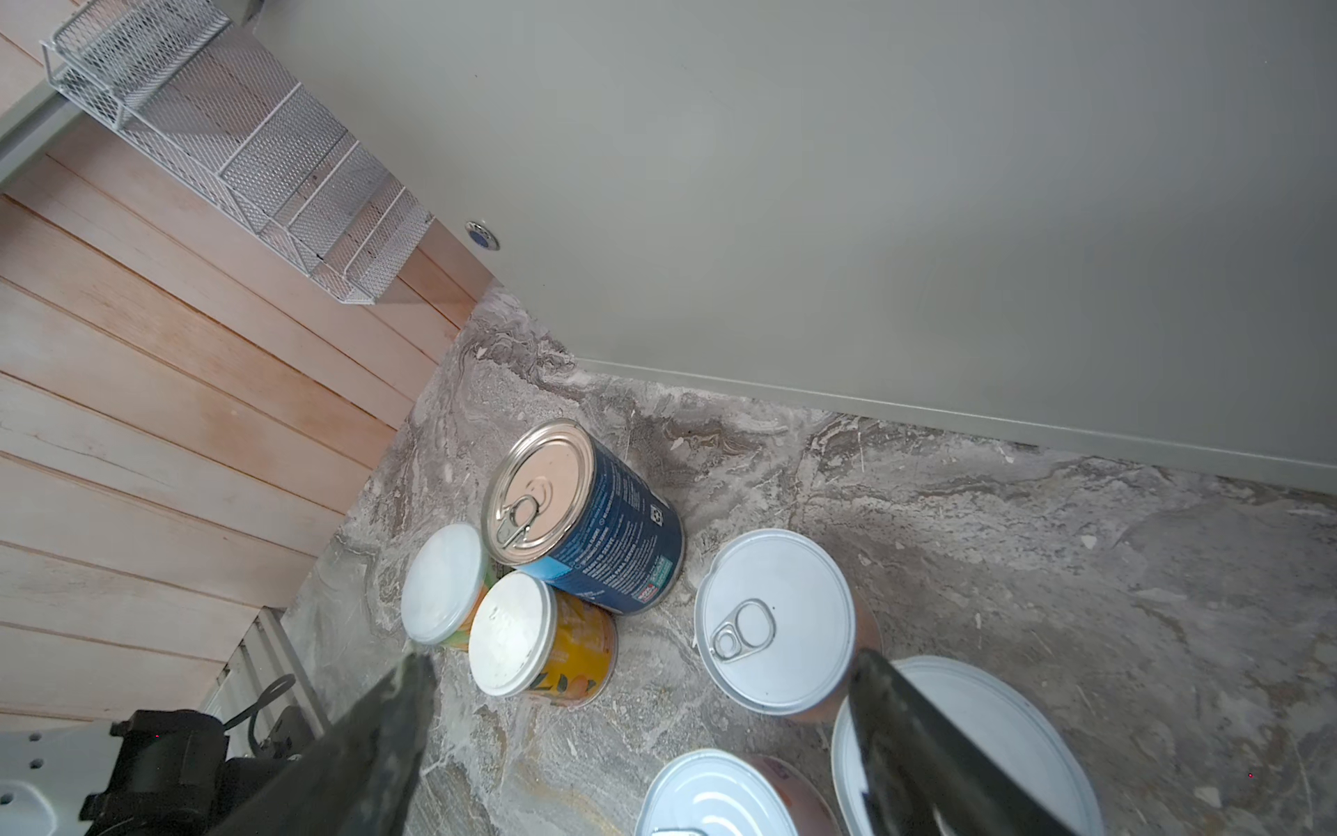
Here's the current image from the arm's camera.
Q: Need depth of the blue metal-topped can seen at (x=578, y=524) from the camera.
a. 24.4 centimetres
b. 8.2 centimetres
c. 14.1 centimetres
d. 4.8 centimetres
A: a
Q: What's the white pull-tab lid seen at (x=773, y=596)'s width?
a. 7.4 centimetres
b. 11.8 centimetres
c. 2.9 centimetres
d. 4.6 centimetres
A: a
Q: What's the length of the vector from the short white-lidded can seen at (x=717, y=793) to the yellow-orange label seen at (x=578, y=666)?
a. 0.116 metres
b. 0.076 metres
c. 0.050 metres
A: a
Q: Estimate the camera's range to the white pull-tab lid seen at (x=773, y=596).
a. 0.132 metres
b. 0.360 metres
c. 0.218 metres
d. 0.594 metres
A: c
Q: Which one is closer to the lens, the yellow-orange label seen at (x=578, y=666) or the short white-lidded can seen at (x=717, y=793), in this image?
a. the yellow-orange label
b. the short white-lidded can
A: b
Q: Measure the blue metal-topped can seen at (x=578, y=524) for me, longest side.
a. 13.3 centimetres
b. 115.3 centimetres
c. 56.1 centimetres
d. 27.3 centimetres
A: a
